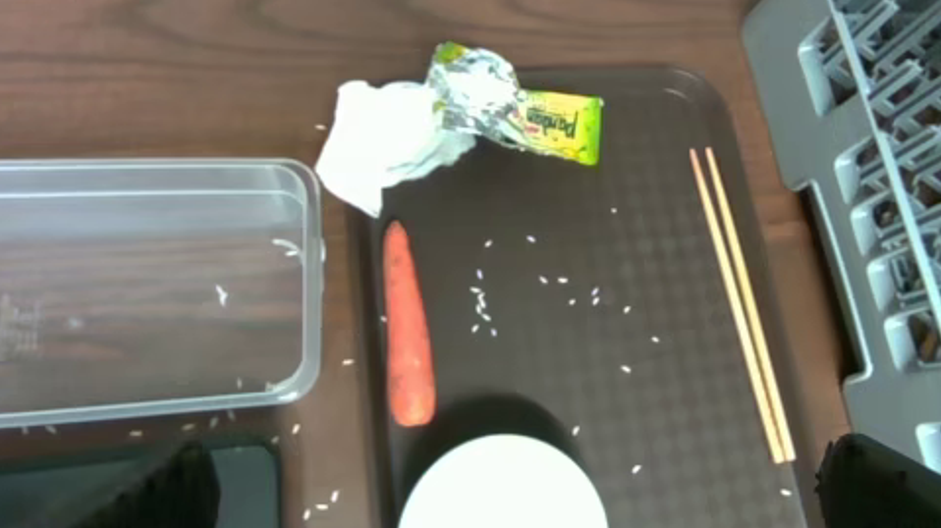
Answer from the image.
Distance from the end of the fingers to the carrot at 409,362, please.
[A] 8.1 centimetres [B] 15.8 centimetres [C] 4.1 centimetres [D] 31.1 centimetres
[D] 31.1 centimetres
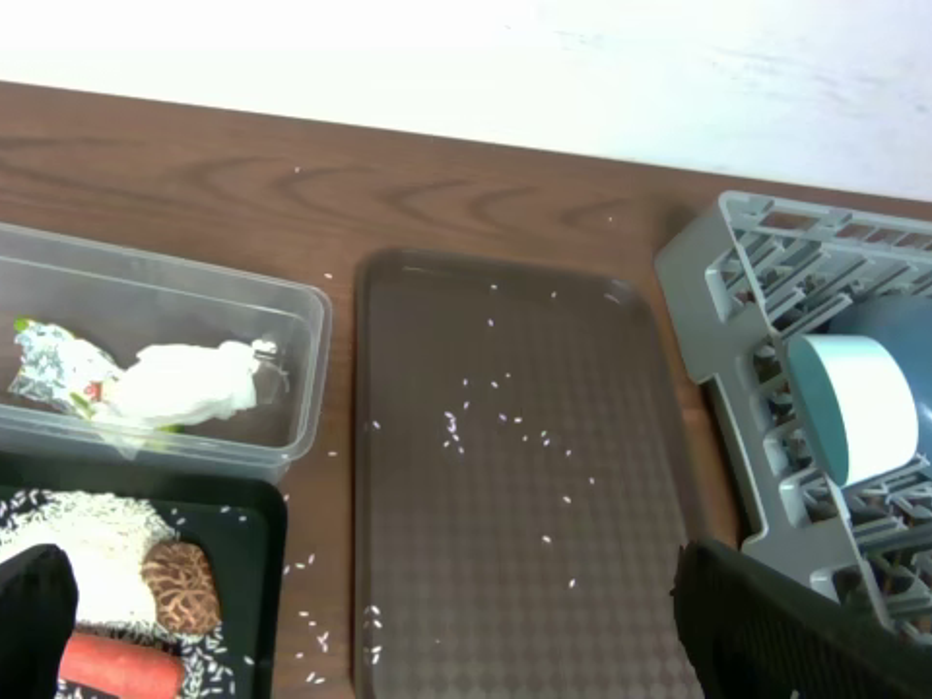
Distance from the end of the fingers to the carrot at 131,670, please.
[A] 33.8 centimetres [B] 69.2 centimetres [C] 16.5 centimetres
[A] 33.8 centimetres
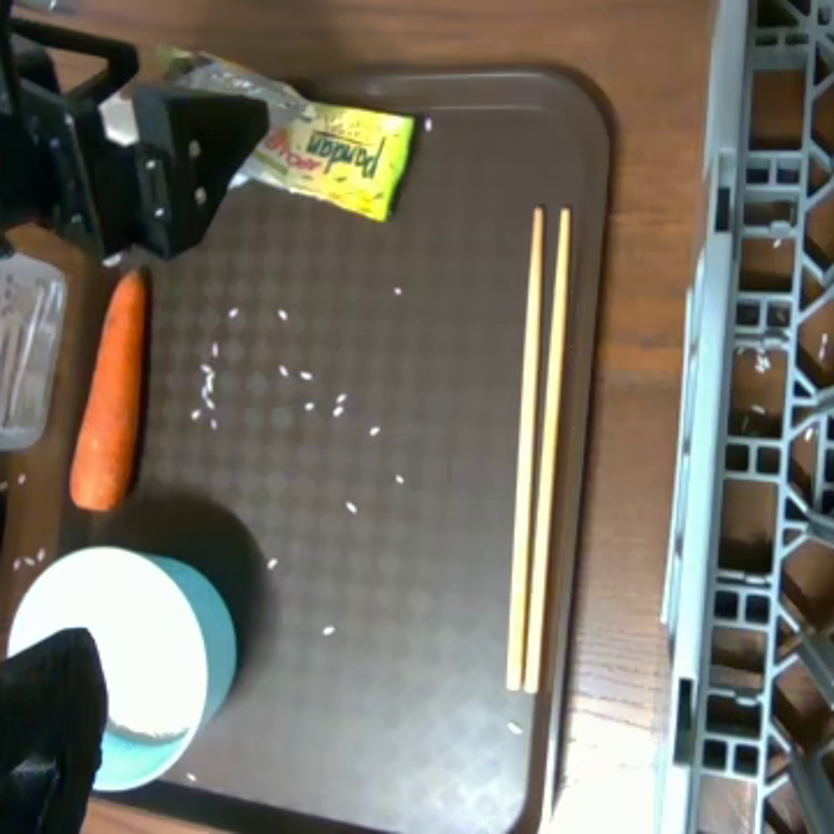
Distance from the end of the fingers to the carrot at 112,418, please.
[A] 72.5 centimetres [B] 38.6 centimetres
[B] 38.6 centimetres
